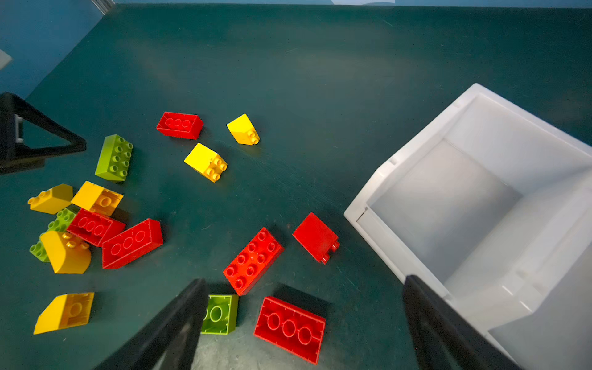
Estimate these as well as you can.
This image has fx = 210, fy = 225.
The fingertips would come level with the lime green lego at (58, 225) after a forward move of 17.2 centimetres.
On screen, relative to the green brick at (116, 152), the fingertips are lower.
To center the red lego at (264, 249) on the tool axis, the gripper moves 3.5 centimetres to the left and 9.4 centimetres down.
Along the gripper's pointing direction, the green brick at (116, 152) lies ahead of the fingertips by 24.0 centimetres.
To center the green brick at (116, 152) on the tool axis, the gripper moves 27.8 centimetres to the left and 3.4 centimetres down.
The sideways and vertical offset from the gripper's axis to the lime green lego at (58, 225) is 33.6 centimetres to the left and 11.1 centimetres down.
